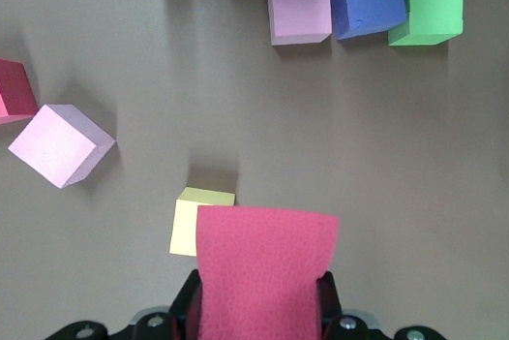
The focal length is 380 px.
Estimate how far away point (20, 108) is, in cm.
39.2
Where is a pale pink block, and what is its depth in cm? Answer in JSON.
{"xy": [299, 1], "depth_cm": 37.6}
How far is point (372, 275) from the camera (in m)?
0.497
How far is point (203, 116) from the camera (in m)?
0.445
